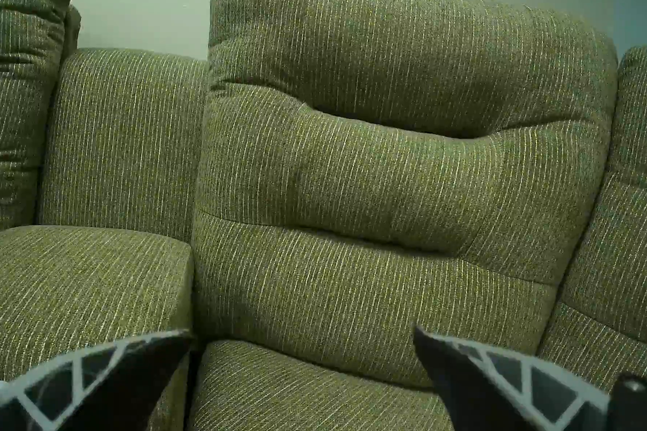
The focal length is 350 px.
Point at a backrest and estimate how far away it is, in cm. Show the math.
Location: (400, 168)
Edge pixels: (202, 141), (586, 220)
Size in pixels = √((586 - 202)² + (220 - 141)²) = 392 px
Physical size ≈ 62.6 cm
Distance from the camera = focal length × physical size / size in pixels = 350 × 62.6 / 392 = 55.9 cm
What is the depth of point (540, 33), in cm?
47.9
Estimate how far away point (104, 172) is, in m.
0.628
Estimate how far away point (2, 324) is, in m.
0.296
